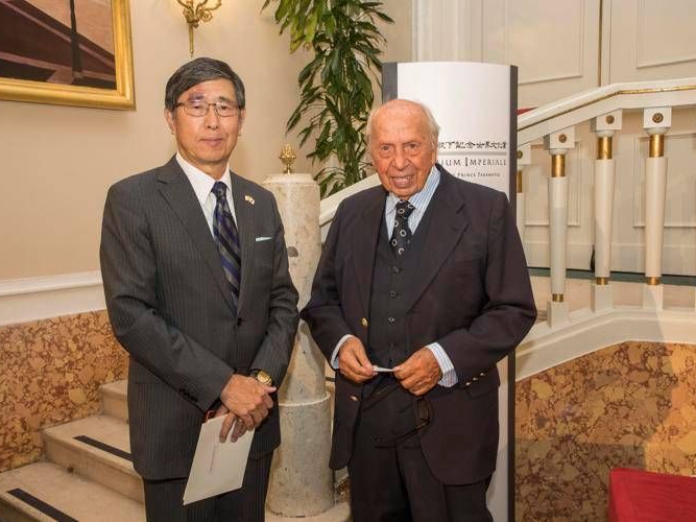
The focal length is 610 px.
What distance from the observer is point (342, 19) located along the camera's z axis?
405cm

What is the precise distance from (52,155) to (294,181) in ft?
5.51

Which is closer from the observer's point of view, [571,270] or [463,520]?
[463,520]

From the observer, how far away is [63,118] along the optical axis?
3.14 m

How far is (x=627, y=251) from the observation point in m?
3.95

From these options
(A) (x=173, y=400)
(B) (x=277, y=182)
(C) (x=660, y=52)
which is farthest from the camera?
(C) (x=660, y=52)

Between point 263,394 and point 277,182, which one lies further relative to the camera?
point 277,182

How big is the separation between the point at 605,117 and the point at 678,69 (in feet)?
5.29

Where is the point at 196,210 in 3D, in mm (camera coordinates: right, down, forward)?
(-353, -118, 1417)

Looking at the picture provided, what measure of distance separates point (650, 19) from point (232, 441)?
3.73 m

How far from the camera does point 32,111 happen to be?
9.91ft

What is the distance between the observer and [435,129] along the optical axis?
1588 mm

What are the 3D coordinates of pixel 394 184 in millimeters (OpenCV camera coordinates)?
(122, -200, 1586)

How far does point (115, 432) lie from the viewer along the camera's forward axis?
9.71ft

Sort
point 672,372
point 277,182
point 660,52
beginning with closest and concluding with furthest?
point 277,182, point 672,372, point 660,52

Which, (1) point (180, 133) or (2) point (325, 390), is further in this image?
(2) point (325, 390)

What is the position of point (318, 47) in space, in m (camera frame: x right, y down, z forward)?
(-0.20, -1.45, 4.14)

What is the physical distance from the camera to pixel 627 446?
8.62 ft

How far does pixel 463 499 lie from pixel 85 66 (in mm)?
2873

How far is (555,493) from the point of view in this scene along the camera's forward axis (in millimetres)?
2772

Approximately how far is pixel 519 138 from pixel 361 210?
3.67ft

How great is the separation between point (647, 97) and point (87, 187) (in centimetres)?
274

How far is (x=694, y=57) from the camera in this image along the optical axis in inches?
143
